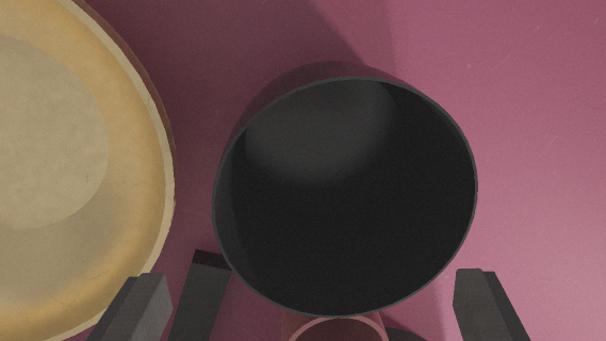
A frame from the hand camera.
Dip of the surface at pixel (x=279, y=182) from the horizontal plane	0 deg
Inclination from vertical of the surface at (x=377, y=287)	1 deg
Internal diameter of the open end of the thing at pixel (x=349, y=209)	93 mm
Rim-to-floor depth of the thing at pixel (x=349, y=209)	66 mm
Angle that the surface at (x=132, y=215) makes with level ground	37 deg
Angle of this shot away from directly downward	24 deg
